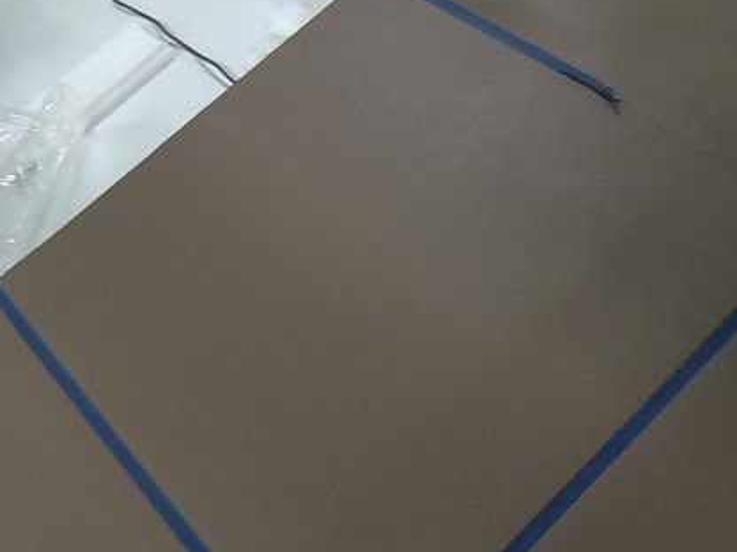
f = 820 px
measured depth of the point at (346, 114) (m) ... 0.62
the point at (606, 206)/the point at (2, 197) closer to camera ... point at (606, 206)
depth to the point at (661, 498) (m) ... 0.45
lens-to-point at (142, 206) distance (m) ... 0.61
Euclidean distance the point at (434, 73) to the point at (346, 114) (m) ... 0.07
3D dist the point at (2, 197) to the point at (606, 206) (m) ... 0.54
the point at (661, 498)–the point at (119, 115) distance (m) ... 0.61
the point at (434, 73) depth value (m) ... 0.63
